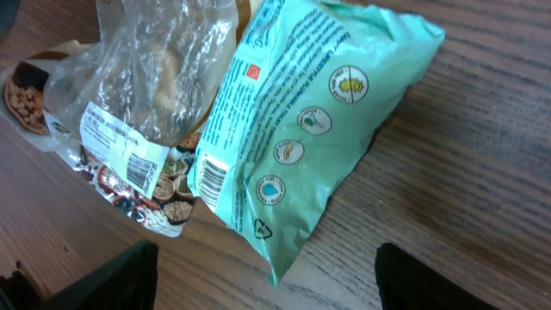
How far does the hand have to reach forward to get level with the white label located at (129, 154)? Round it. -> It's 0.06 meters.
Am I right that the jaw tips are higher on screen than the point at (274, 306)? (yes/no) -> Yes.
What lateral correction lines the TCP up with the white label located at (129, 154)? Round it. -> Close to 0.08 meters to the left.
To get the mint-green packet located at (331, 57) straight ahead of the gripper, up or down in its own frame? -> Move up.
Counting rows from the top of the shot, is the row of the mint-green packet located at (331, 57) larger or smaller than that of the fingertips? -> The row number is smaller for the mint-green packet located at (331, 57).
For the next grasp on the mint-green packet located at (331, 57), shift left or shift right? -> Right for the mint-green packet located at (331, 57).
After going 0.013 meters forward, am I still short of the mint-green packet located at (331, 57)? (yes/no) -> yes
